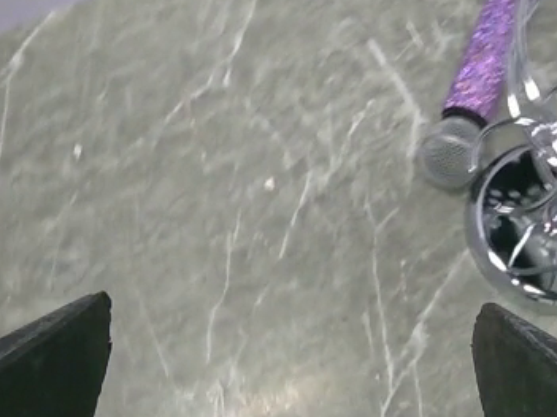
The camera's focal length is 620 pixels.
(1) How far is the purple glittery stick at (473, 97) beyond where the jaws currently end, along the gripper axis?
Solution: 335 mm
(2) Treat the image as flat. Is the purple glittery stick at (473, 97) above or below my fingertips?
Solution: above
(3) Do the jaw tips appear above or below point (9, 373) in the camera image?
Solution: above
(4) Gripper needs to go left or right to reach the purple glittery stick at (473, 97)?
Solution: right
